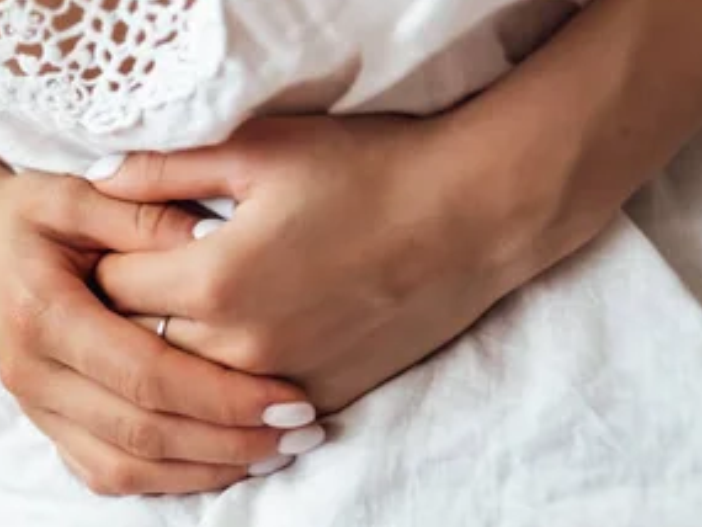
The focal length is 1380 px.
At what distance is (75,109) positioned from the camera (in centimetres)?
49

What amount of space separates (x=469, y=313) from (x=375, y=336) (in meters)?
0.04

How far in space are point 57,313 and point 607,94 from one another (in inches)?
9.2

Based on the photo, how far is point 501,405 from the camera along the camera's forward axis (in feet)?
1.70

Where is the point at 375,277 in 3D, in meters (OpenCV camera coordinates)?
(0.01, 0.01, 0.52)

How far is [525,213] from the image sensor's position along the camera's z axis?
0.50 m

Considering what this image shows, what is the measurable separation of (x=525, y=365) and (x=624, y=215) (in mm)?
67

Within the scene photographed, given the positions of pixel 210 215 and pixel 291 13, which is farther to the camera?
pixel 210 215

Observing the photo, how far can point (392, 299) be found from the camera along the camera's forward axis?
0.52m

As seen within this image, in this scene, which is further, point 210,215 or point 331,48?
point 210,215

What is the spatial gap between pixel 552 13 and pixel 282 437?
19cm

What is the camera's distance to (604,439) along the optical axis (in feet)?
1.66

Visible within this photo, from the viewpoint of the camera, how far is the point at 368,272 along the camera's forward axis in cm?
52

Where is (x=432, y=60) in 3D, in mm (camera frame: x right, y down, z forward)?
(29, -73, 503)

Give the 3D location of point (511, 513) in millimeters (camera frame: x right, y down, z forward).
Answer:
(58, 91, 514)

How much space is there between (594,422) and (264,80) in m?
0.17

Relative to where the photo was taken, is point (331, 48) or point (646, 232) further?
point (646, 232)

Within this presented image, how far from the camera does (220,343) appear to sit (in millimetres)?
538

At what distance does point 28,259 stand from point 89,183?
46 millimetres

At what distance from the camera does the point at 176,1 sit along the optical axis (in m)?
0.45

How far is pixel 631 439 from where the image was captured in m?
0.51
